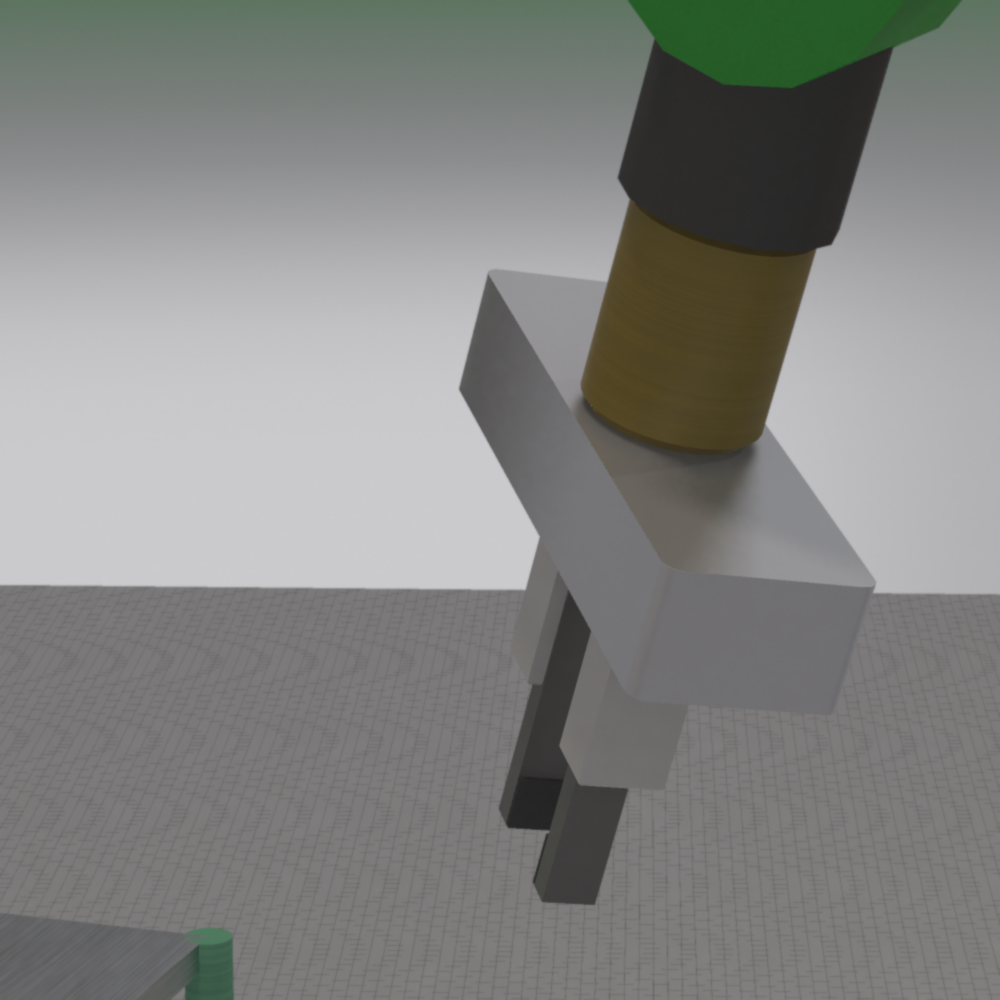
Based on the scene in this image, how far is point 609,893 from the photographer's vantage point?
3.98m

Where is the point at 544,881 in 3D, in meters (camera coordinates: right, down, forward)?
(0.011, 0.094, 0.868)

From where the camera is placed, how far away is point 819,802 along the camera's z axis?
14.109 ft

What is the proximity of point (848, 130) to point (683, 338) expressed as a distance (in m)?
0.06

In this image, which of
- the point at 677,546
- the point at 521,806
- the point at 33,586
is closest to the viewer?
the point at 677,546

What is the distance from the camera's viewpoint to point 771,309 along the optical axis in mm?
805

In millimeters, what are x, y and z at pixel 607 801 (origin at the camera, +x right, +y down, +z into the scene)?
(26, 74, 859)

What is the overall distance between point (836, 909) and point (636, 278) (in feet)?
10.44

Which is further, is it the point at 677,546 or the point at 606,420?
the point at 606,420

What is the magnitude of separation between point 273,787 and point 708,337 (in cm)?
359.4

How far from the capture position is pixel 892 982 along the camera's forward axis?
3.71 meters

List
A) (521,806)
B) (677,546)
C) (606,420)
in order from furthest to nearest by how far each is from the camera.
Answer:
(521,806) > (606,420) > (677,546)

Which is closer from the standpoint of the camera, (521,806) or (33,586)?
(521,806)

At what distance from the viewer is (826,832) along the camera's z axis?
4.19 m

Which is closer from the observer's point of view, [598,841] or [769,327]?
[769,327]

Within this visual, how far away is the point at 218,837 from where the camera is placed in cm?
417.3

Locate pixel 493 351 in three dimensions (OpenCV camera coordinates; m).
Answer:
(-0.002, -0.037, 0.883)

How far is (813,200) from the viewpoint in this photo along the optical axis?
0.79m

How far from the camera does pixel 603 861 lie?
2.846 feet

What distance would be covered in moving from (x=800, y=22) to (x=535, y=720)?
0.21m

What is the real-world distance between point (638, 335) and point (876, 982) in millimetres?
2973

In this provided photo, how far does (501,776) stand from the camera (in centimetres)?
440.3

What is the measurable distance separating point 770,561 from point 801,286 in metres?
0.07
